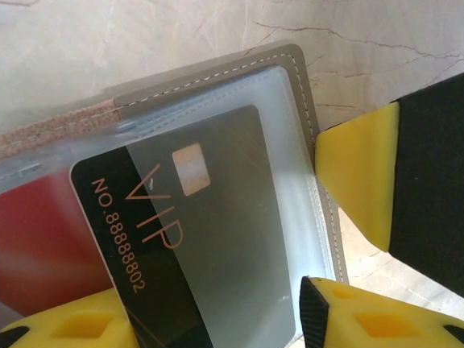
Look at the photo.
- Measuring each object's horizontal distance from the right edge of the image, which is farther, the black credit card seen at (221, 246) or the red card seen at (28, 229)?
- the red card
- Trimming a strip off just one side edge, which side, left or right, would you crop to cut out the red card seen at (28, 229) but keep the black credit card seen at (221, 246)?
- left
